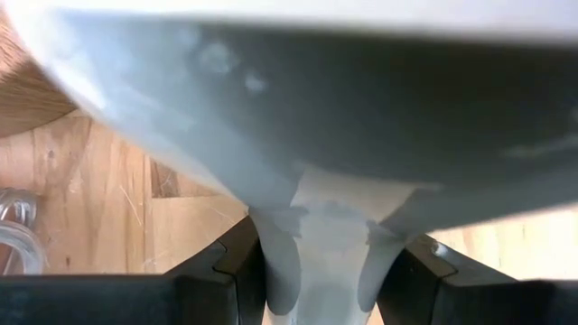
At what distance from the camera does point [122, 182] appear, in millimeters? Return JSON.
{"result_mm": 105}

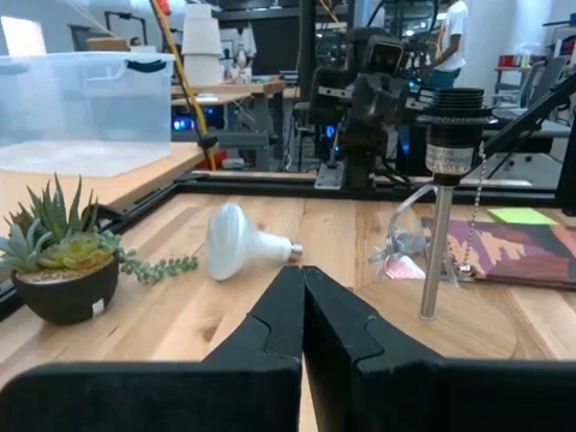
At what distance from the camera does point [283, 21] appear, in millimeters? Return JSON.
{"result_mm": 2847}

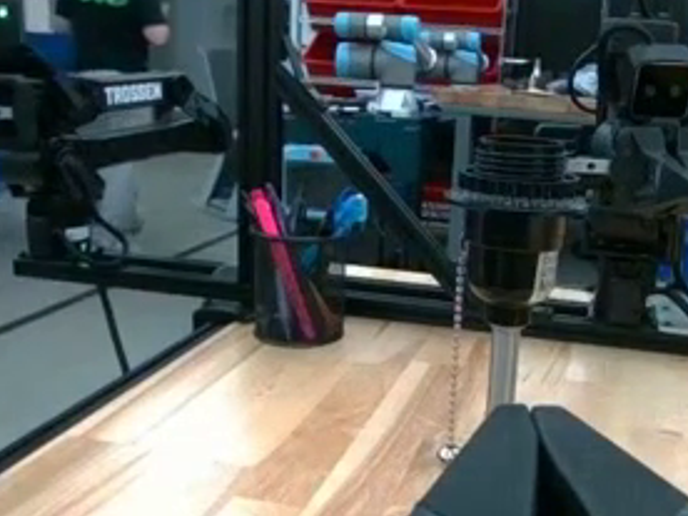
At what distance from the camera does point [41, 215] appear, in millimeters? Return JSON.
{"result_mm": 823}

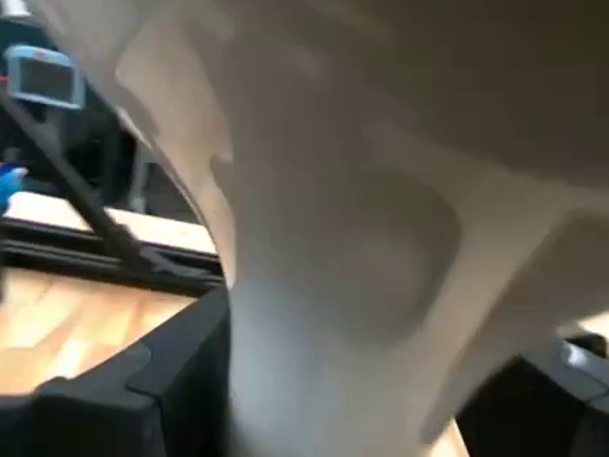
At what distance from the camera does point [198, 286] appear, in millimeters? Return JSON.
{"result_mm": 496}

